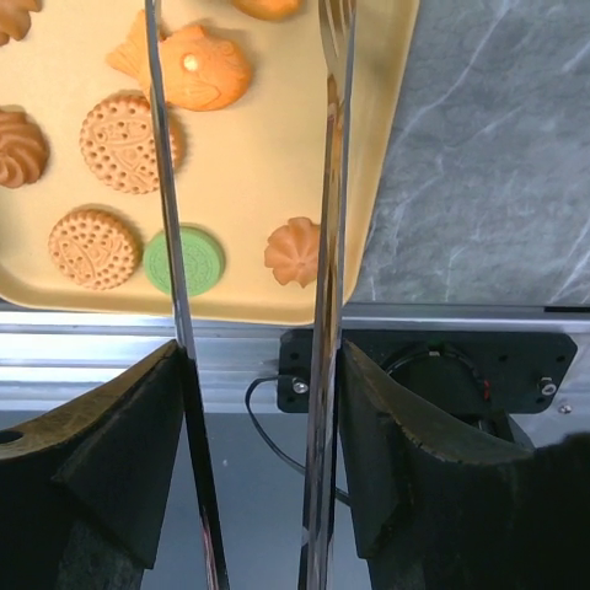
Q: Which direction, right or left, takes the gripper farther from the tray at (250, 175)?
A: right
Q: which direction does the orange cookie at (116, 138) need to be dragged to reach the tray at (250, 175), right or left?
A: right
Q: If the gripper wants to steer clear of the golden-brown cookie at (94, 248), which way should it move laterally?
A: right
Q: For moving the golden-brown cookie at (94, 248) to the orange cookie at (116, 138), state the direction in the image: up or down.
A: up
